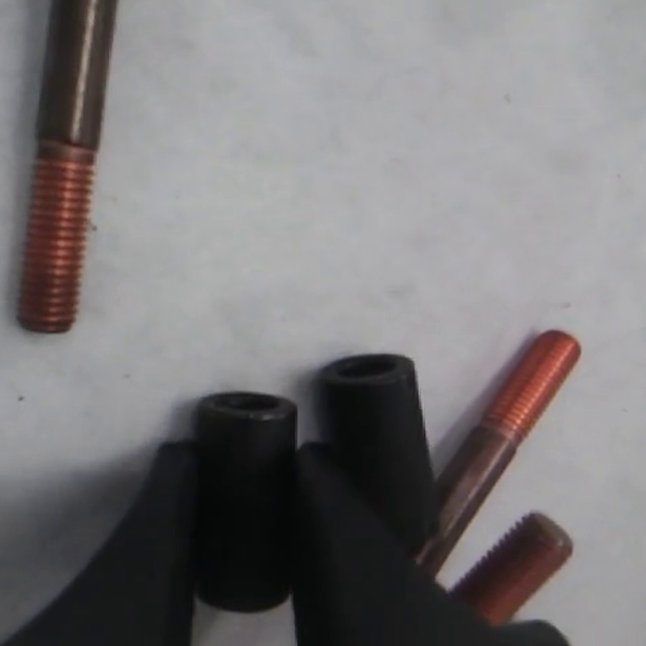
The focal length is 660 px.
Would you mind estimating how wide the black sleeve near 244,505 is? 0.5 inches.
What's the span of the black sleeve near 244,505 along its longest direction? 1.4 inches.
